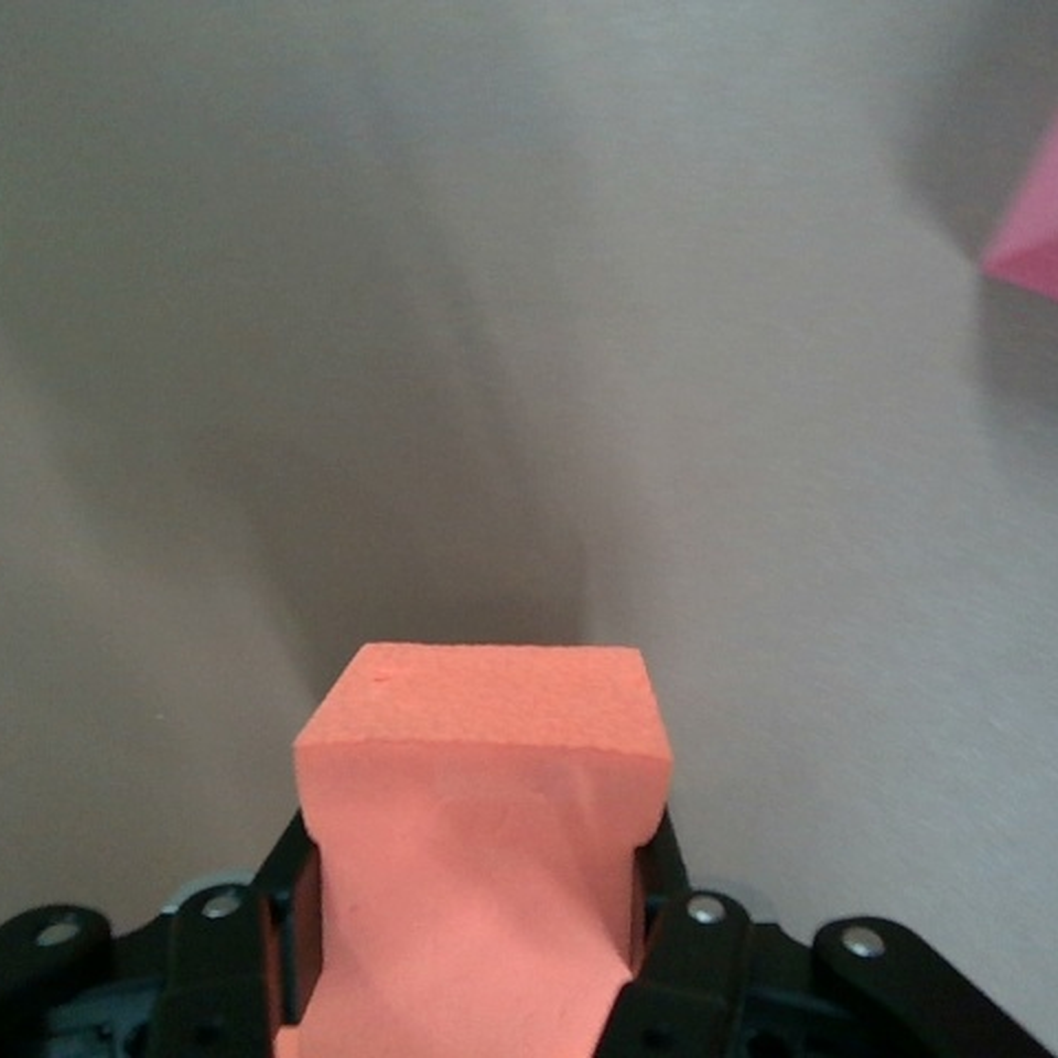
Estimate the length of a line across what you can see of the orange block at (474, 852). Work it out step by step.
Real span ~ 4.8 cm
Endpoints: (320, 849), (631, 856)
Apparent span = sqrt((631 - 320)**2 + (856 - 849)**2) = 311 px
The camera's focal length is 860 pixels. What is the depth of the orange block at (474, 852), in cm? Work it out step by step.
Depth = focal length * real span / apparent span = 860 * 4.8 / 311 = 13.3 cm
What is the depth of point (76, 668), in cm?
24.2
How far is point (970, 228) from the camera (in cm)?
18.9
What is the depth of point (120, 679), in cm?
24.0
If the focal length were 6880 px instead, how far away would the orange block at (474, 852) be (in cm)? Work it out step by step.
Depth = focal length * real span / apparent span = 6880 * 4.8 / 311 = 106.2 cm
